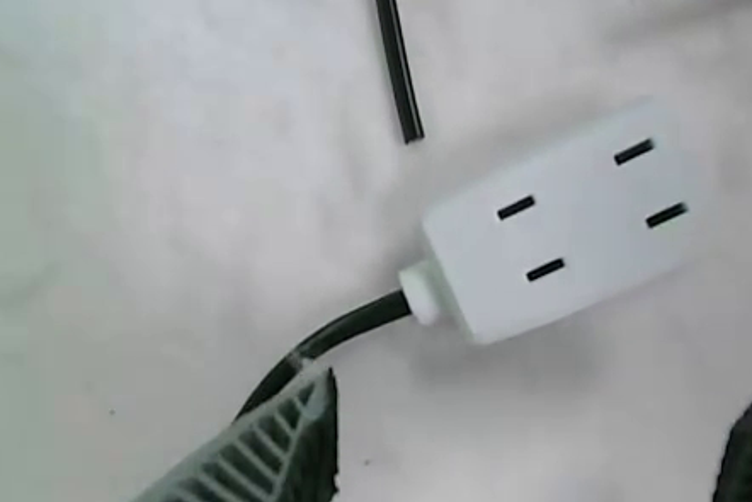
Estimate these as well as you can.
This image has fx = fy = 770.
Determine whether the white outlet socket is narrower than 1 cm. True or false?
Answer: false
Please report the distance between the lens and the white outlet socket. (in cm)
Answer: It's about 12.9 cm away.
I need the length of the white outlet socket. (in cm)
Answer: Maybe 5.4 cm.
